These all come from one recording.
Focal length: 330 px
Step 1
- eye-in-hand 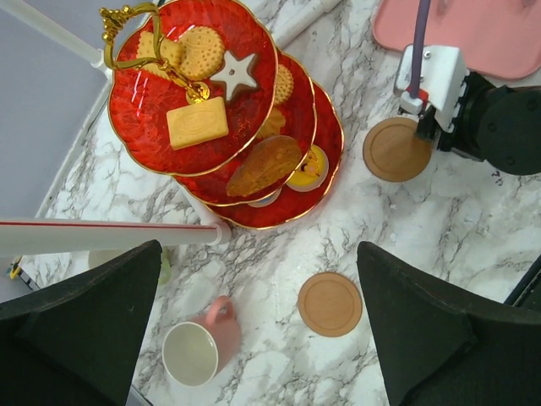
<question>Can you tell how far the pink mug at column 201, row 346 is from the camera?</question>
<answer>Approx. 49.3 cm.</answer>
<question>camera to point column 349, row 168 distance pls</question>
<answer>Approx. 47.9 cm.</answer>
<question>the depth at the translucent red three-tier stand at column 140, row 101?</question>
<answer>Approx. 31.4 cm.</answer>
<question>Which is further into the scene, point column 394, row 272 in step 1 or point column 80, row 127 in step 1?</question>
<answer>Point column 80, row 127 in step 1.</answer>
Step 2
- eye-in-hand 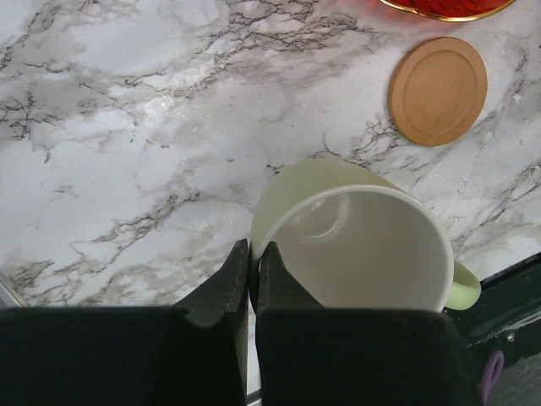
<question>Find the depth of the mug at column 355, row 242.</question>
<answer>Approx. 20.2 cm.</answer>
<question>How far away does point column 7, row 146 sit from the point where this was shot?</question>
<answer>Approx. 25.3 cm.</answer>
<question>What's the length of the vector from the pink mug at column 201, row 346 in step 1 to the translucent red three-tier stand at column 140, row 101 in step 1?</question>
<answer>Approx. 35.7 cm.</answer>
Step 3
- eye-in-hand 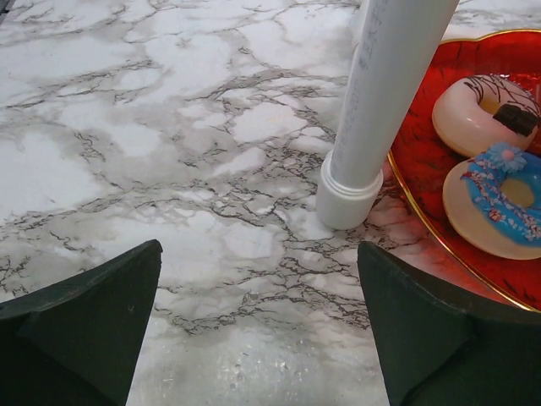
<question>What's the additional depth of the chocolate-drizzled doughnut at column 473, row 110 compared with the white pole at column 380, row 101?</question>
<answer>Approx. 9.7 cm.</answer>
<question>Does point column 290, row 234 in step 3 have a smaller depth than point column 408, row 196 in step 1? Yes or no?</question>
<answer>Yes.</answer>
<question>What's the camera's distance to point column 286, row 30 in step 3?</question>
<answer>Approx. 32.7 cm.</answer>
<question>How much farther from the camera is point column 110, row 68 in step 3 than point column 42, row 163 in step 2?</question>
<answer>4.1 cm.</answer>
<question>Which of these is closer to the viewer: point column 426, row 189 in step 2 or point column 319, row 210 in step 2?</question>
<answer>Point column 319, row 210 in step 2.</answer>
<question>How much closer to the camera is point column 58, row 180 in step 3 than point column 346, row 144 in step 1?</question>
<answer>24.5 cm.</answer>
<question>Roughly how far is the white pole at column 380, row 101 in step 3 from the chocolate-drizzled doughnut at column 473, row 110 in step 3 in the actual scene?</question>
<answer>Approx. 13.8 cm.</answer>
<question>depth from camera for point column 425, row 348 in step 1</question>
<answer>Approx. 8.5 cm.</answer>
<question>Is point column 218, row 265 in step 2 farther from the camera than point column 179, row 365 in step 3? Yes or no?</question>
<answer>Yes.</answer>
